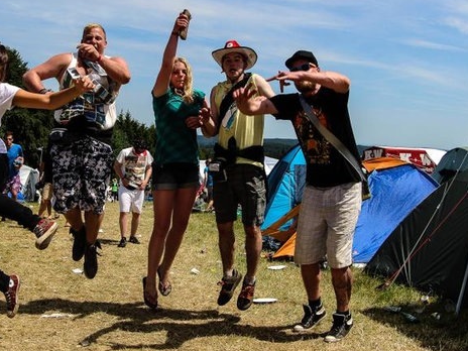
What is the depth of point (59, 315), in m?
6.15
